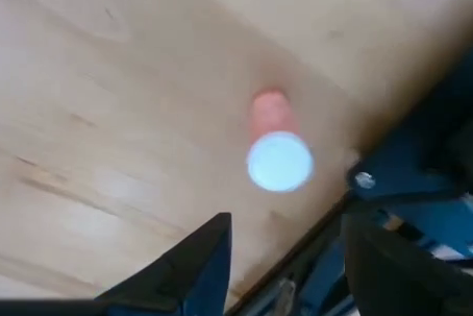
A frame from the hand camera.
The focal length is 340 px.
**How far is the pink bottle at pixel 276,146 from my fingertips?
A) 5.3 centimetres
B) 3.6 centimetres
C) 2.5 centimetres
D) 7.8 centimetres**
B)

